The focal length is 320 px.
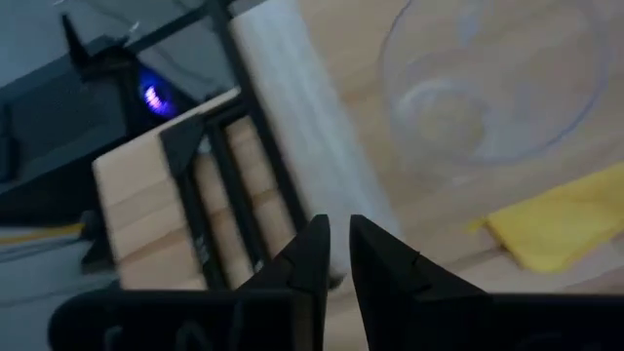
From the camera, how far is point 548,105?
0.576 feet

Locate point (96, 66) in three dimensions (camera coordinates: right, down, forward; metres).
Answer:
(-0.458, -0.234, 0.655)

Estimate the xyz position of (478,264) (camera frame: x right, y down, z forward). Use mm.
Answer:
(157, 83, 300)

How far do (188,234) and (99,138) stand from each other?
1.409ft

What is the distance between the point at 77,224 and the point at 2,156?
0.28m

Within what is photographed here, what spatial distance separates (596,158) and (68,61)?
0.90m

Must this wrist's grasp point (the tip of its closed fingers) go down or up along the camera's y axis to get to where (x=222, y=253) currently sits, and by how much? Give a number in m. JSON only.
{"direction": "down", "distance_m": 0.067}

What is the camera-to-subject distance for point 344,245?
0.615 feet

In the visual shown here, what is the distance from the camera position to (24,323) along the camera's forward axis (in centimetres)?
119.7

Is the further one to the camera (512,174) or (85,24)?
(85,24)

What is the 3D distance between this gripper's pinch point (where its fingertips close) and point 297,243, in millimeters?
32

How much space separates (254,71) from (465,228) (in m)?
0.24

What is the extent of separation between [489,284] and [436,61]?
0.22 metres

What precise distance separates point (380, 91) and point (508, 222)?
7.62 inches

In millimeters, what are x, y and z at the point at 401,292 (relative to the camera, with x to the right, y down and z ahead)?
(17, 22, 61)

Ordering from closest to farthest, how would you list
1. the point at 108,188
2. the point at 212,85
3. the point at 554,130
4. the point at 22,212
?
1. the point at 554,130
2. the point at 108,188
3. the point at 22,212
4. the point at 212,85

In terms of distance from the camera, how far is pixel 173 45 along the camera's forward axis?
155.4cm

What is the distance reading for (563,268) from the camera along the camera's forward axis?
0.925 ft

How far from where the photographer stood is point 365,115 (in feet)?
0.65

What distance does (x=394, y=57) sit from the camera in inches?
7.87

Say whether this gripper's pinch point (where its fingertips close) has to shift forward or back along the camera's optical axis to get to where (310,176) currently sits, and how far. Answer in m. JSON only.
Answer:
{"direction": "forward", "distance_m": 0.089}

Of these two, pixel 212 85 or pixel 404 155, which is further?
pixel 212 85

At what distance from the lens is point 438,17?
198mm

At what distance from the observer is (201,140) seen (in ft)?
1.21

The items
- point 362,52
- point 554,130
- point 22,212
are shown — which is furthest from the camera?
point 22,212

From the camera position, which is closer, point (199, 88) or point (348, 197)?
point (348, 197)

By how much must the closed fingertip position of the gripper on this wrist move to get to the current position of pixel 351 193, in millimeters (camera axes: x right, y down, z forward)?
(12, -10, 82)
